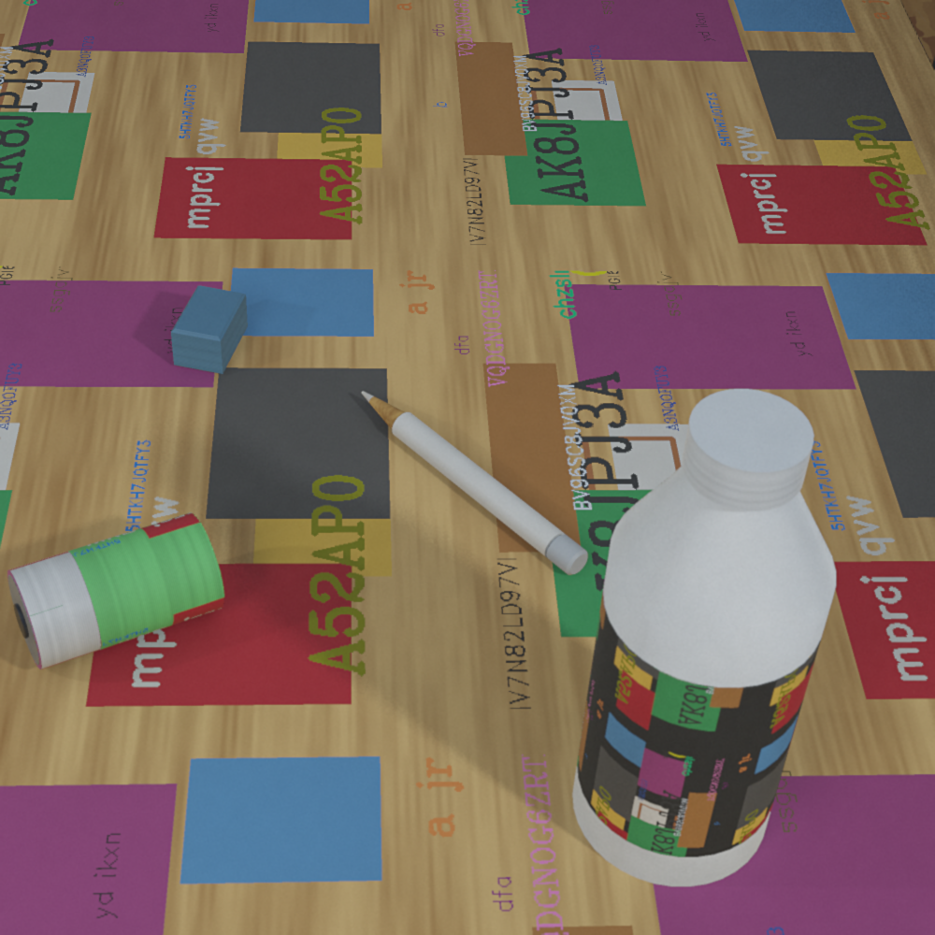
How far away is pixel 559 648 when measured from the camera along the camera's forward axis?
55.3 centimetres

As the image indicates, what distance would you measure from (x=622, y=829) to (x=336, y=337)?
0.259m

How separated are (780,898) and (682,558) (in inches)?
5.16

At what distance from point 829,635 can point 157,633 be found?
223 millimetres

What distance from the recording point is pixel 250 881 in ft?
1.587

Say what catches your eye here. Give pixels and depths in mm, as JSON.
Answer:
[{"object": "block", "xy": [209, 329], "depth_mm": 635}, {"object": "battery", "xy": [116, 589], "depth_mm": 524}]

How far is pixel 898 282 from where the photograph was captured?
708 mm

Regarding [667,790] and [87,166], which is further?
[87,166]

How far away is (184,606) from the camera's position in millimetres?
536

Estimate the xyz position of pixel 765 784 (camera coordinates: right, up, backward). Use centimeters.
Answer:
(8.3, -8.8, -46.8)

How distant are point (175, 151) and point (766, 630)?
1.426 feet

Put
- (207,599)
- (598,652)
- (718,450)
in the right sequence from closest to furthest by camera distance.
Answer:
(718,450) < (598,652) < (207,599)

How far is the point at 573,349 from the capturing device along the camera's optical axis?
2.185ft

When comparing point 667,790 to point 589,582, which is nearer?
point 667,790

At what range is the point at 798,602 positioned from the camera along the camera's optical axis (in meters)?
0.419

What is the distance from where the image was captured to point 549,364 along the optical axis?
65.9cm

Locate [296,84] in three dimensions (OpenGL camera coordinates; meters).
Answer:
(-0.081, 0.182, -0.801)

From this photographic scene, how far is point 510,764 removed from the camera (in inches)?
20.40
